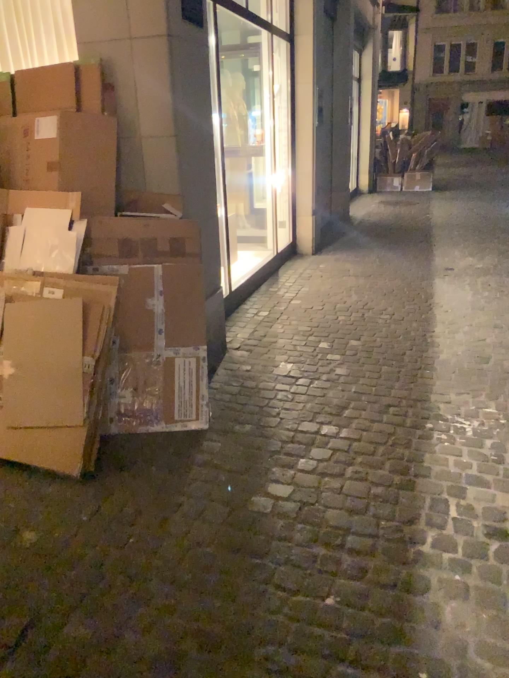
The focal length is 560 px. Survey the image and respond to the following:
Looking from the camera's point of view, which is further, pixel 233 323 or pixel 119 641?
pixel 233 323

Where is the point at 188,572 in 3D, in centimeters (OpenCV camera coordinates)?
(-21, 79, 184)

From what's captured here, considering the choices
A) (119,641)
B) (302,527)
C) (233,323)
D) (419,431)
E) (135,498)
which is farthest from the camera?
(233,323)

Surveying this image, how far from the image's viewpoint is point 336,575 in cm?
182

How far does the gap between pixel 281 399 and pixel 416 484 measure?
927 mm

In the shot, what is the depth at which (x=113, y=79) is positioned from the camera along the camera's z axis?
2.76 m

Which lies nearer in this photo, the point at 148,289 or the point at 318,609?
the point at 318,609

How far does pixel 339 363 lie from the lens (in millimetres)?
3443

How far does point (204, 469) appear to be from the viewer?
2402 millimetres

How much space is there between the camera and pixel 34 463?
7.75 ft

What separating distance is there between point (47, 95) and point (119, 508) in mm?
2068

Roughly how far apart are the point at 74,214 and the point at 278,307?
2.22 metres

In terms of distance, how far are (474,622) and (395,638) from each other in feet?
0.82

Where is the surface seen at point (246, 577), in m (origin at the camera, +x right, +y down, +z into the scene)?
(-0.02, 0.80, 1.82)

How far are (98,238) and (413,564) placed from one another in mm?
1978

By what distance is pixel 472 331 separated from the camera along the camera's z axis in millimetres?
3939

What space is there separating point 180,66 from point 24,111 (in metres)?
0.85

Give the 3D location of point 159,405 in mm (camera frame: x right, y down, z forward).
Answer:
(-455, 355, 2705)

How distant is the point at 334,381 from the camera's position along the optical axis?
320cm

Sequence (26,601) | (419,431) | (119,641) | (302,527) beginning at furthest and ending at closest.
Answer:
(419,431) > (302,527) > (26,601) > (119,641)

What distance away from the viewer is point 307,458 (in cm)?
246

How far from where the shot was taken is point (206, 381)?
124 inches

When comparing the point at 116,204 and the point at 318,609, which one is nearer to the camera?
the point at 318,609
